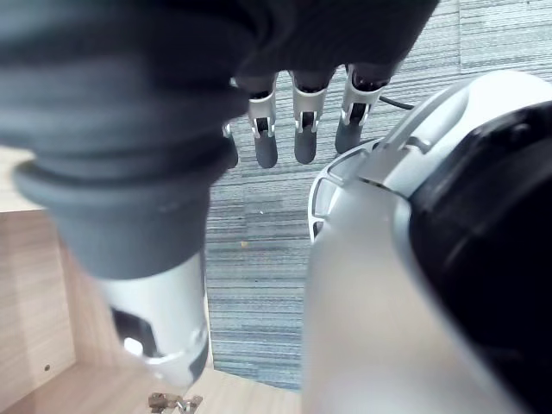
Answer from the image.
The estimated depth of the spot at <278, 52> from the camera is 0.07 m.
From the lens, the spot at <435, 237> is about 0.08 m away.
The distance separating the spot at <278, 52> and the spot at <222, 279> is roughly 0.63 m.
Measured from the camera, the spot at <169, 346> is 0.07 m away.
